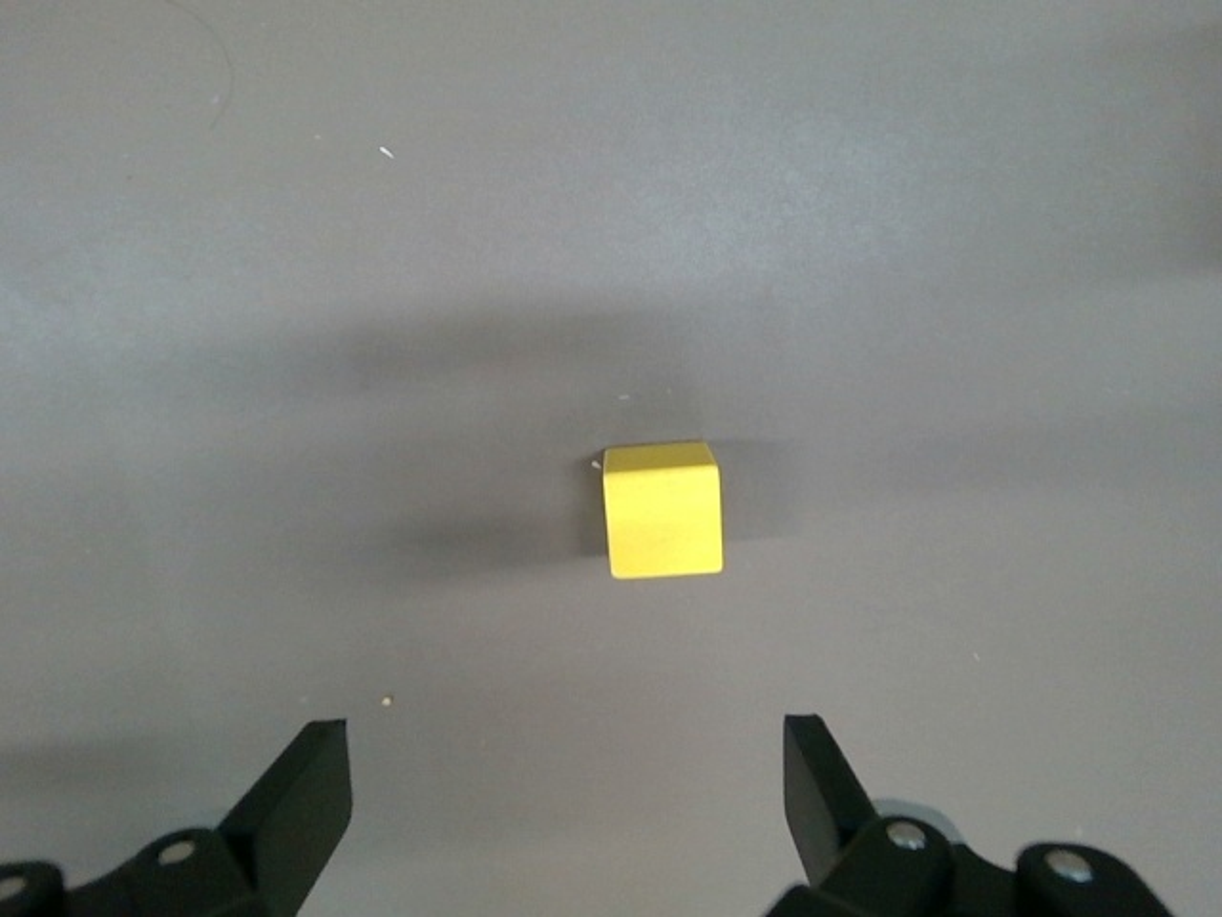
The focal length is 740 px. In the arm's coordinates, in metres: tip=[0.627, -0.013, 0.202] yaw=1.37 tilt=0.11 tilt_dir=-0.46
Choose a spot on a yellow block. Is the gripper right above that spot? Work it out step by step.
Yellow block: at (659, 488)
Going straight down, the gripper lands at: (601, 486)
Error right in the image ≈ 0.027 m
Error up in the image ≈ 0.011 m
Image right, in the arm's axes = (cos(yaw), sin(yaw)) = (cos(1.37), sin(1.37)) = (0.199, 0.980)
Image up, in the arm's axes = (-sin(yaw), cos(yaw)) = (-0.980, 0.199)
Move = error right × image right + error up × image up = 0.027 × (0.199, 0.980) + 0.011 × (-0.980, 0.199) = (-0.005, 0.029) m
New position = tip + move = (0.627, -0.013) + (-0.005, 0.029) = (0.622, 0.016) m
Distance to move = √((-0.005)² + 0.029²) = 0.029 m
Lined up (within 0.02 m)? 0.029 ≥ 0.02, so no
